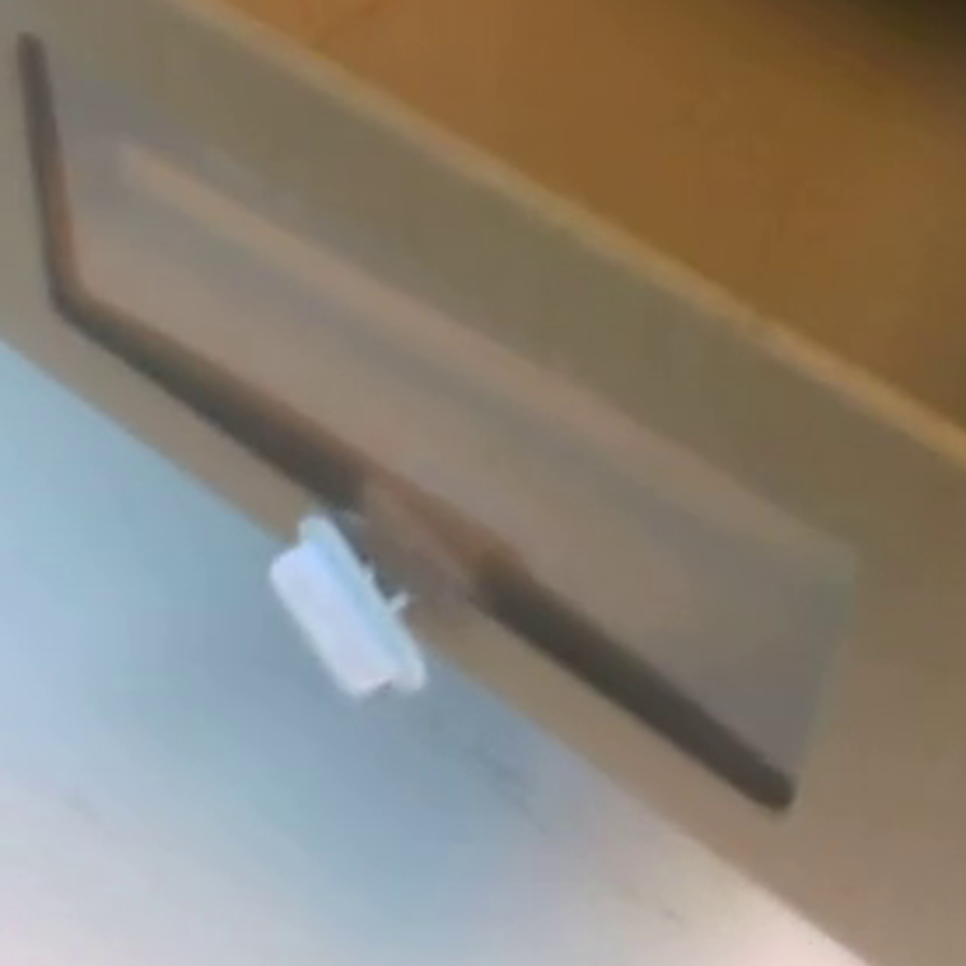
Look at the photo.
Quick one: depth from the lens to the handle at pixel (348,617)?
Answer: 39.3 cm.
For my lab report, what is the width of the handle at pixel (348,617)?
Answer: 1.8 cm.
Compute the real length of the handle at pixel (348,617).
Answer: 3.6 cm.
